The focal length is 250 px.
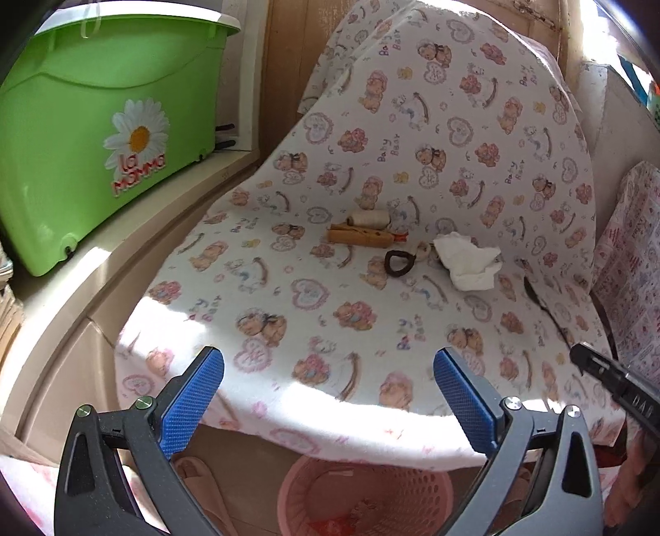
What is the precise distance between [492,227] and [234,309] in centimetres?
33.1

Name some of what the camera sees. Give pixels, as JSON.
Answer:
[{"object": "pink basket", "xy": [363, 491]}]

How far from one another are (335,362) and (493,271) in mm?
188

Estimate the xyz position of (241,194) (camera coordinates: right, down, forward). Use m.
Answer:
(-0.112, -0.104, 0.302)

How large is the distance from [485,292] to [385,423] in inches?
7.40

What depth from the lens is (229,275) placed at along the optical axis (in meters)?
0.22

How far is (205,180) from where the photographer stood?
0.33 metres

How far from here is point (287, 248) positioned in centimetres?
25.7

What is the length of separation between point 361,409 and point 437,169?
0.895 feet

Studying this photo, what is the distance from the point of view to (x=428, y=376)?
165 mm

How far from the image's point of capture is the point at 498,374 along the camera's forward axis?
0.17m

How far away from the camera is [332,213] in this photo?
318mm

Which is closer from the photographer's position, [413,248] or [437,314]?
[437,314]

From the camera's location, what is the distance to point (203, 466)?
0.37 metres

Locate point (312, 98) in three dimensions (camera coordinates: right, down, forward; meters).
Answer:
(-0.032, -0.344, 0.406)

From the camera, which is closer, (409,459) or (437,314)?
(409,459)

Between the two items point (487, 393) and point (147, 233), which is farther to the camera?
point (147, 233)

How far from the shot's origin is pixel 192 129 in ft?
1.04
